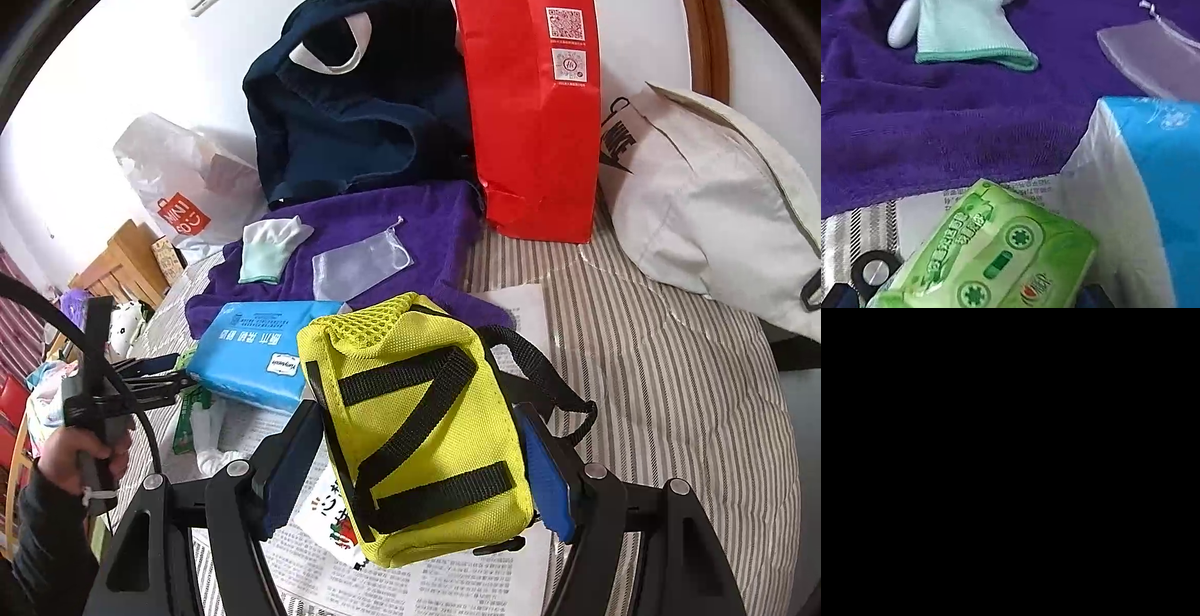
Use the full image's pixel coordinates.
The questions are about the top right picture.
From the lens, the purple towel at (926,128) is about 0.14 m away.
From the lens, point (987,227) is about 0.11 m away.
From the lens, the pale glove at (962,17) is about 0.20 m away.
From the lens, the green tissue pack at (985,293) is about 0.10 m away.
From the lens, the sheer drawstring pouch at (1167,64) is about 0.24 m away.
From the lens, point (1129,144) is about 0.12 m away.
